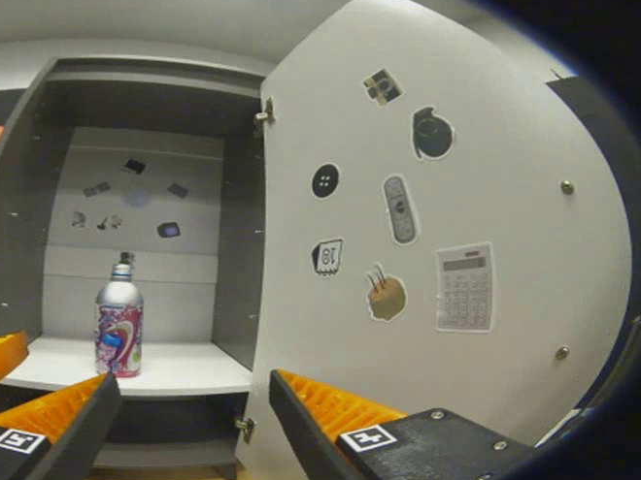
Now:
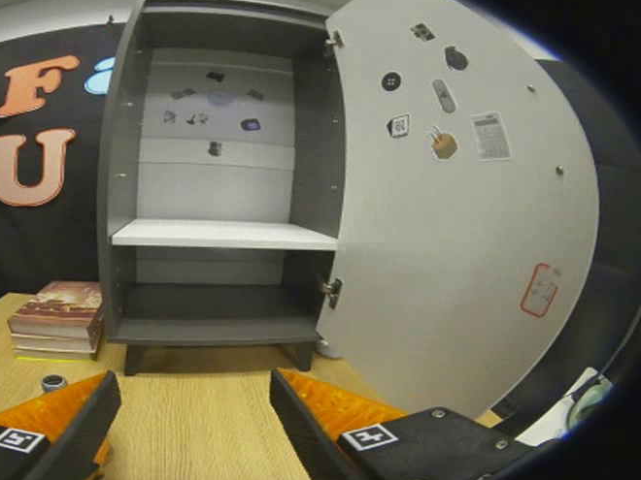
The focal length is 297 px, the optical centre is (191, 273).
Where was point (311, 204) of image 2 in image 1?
[232, 324]
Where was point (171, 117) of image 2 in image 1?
[80, 220]
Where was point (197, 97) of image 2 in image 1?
[111, 194]
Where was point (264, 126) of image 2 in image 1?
[184, 231]
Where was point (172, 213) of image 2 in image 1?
[77, 333]
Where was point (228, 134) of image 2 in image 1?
[142, 242]
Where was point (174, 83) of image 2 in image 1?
[88, 176]
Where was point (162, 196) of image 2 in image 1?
[67, 314]
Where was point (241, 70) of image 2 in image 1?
[164, 157]
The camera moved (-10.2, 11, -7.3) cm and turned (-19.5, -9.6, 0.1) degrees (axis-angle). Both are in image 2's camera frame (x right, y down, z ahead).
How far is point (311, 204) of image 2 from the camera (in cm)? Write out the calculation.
Match in image 1: (232, 324)
Lens distortion: too large to triangulate
Depth ≈ 60.2 cm
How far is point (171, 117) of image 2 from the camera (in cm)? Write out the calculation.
Match in image 1: (80, 220)
Lens distortion: too large to triangulate
Depth ≈ 64.6 cm
